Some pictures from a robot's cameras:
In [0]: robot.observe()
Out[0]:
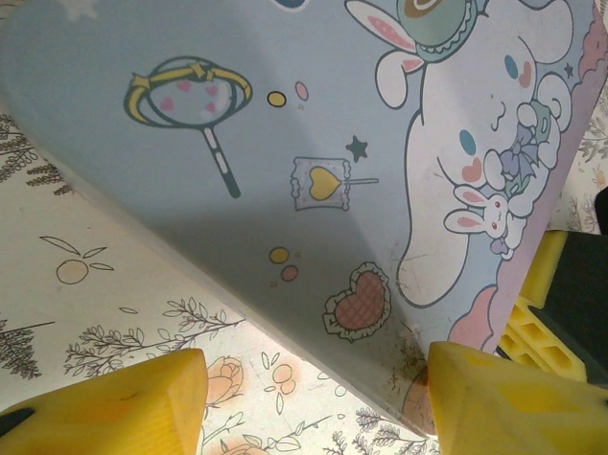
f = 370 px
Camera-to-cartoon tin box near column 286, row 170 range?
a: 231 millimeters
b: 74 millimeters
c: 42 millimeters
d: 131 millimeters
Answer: b
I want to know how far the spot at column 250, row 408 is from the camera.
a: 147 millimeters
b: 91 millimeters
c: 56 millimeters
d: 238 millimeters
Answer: a
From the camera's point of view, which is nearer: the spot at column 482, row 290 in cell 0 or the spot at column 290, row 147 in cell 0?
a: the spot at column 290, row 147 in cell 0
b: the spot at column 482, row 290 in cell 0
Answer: a
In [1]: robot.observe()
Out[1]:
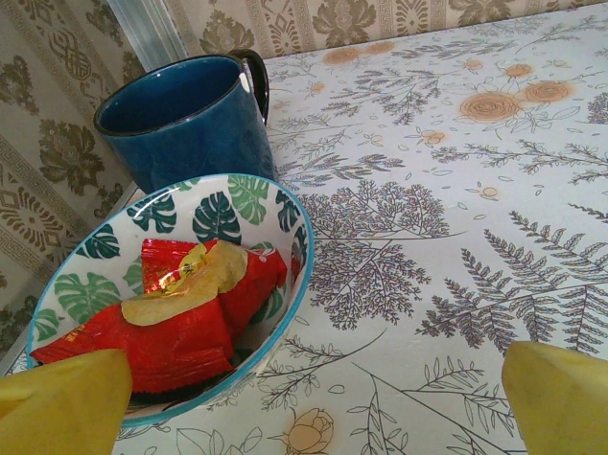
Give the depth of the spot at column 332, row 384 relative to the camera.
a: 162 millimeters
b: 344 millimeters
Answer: a
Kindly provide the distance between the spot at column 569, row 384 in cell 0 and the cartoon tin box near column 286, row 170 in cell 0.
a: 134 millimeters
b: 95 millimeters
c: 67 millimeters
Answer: c
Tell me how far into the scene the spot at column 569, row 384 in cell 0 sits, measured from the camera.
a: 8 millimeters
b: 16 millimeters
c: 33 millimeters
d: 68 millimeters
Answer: d
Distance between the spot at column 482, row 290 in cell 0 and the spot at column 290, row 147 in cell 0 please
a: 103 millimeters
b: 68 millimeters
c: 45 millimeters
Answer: b
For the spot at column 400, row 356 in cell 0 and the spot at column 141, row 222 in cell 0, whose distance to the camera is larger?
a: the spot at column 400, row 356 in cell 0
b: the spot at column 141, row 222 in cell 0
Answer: a
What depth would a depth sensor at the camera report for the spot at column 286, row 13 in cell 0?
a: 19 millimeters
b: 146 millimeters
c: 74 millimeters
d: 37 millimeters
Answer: c
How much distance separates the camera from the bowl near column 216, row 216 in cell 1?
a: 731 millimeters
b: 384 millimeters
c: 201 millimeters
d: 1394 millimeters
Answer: c
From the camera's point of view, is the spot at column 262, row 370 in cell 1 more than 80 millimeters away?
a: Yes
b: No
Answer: a
